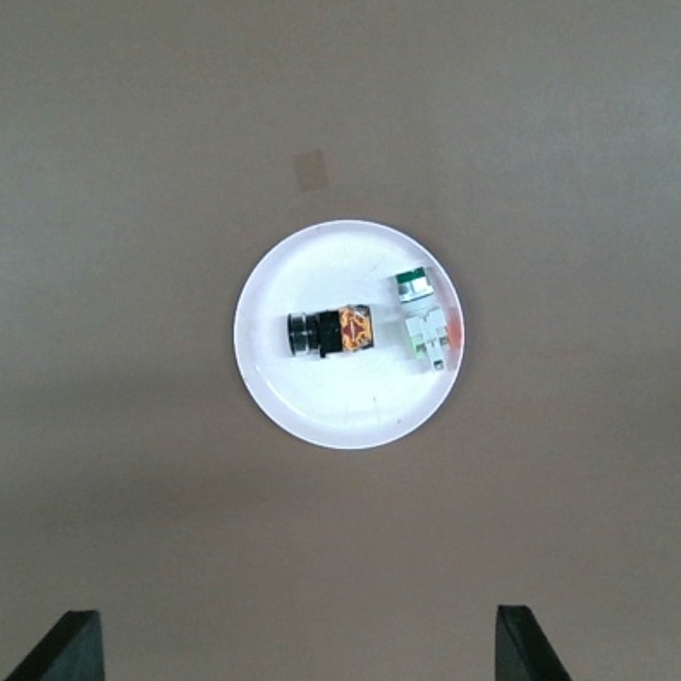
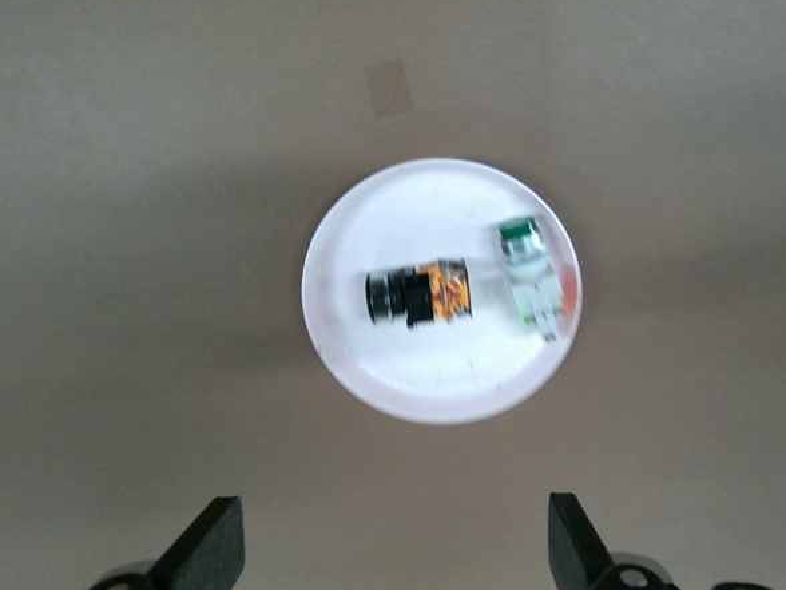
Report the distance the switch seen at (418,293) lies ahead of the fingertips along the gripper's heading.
17.1 cm
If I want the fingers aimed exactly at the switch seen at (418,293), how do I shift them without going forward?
Right: 0.2 cm; up: 5.8 cm
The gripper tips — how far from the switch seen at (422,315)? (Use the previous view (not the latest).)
37.2 cm
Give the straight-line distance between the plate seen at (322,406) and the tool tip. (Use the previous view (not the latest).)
39.6 cm
